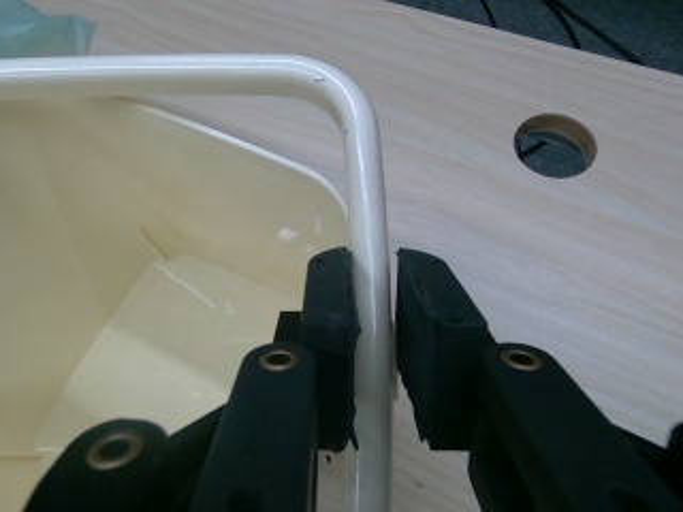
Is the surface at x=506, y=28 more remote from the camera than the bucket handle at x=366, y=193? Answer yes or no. Yes
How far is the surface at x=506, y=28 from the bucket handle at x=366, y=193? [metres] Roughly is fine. 1.31
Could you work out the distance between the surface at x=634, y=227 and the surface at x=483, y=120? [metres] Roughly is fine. 0.11
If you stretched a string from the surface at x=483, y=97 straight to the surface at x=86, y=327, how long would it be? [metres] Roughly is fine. 0.29
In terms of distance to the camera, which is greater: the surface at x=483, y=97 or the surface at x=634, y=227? surface at x=483, y=97
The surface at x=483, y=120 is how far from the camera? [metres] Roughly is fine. 0.31
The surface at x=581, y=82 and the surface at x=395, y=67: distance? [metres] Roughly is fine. 0.13
